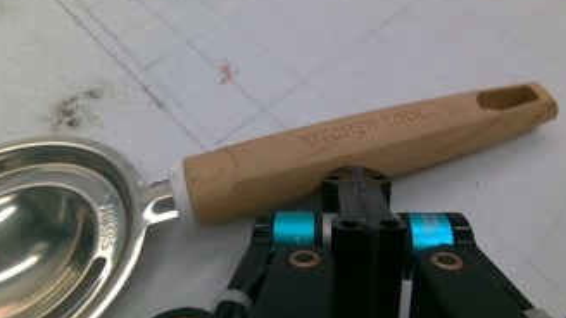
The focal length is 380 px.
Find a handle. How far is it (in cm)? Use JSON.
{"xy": [366, 144], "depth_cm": 10.2}
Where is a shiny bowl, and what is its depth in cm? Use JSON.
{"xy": [30, 251], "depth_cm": 10.5}
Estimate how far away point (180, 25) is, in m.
0.153
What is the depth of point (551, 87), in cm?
13.8
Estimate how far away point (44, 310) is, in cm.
9.7
